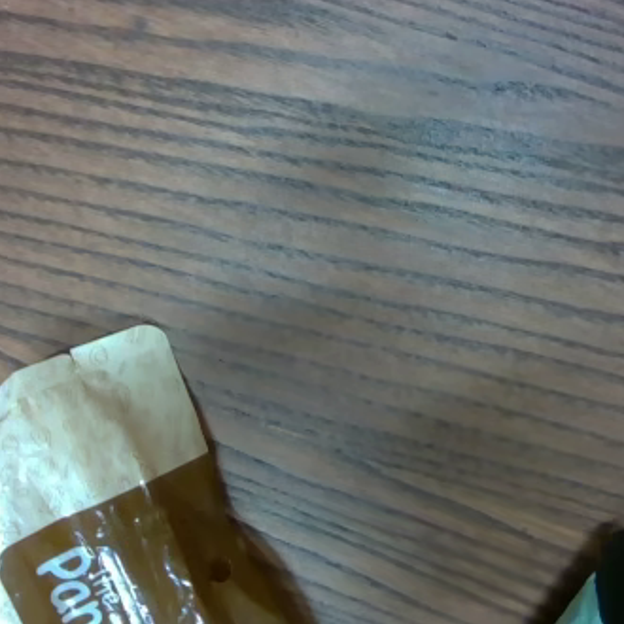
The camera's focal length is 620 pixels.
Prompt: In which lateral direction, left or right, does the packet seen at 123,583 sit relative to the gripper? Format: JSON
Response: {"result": "left"}

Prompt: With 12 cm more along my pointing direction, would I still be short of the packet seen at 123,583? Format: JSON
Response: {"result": false}

